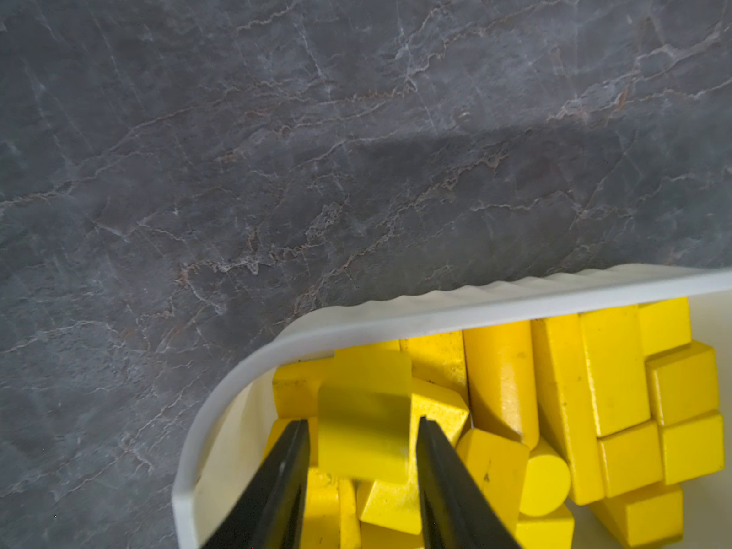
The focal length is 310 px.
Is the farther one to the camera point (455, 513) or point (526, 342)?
point (526, 342)

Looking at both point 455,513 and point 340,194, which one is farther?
point 340,194

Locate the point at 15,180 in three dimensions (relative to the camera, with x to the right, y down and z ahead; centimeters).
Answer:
(-15.3, -3.8, 12.9)

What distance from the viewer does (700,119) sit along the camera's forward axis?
15.6cm

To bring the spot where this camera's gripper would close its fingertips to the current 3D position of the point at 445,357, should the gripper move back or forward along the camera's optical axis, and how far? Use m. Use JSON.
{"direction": "forward", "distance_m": 0.048}

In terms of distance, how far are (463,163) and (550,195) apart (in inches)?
1.88

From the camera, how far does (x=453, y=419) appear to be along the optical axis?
0.133 meters

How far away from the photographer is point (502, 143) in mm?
148

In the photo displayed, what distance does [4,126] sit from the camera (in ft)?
0.410

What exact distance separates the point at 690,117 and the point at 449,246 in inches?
5.38

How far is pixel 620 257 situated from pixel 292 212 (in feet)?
0.561

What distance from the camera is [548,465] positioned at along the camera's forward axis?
142 millimetres

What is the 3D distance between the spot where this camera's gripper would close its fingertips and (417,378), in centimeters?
5.2

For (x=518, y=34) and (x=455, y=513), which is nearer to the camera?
(x=455, y=513)

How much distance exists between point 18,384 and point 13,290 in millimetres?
43

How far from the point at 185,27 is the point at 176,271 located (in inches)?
3.90

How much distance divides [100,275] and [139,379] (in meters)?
0.050

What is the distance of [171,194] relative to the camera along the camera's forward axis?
13.6 cm

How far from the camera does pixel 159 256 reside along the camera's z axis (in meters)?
0.140

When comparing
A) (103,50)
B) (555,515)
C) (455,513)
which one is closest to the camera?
(455,513)

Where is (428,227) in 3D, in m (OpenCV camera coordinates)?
(0.031, -0.022, 0.150)

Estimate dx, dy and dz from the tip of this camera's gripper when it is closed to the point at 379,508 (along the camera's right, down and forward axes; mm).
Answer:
(8, 48, 40)

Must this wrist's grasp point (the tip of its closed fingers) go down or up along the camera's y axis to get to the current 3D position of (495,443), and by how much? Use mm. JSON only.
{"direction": "down", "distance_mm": 18}

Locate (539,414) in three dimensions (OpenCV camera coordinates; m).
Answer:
(0.084, 0.063, 0.151)

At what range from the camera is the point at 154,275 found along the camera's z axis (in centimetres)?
14.1

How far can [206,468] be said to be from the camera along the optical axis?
0.095 meters

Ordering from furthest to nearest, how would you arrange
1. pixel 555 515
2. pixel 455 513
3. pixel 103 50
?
pixel 555 515 → pixel 103 50 → pixel 455 513
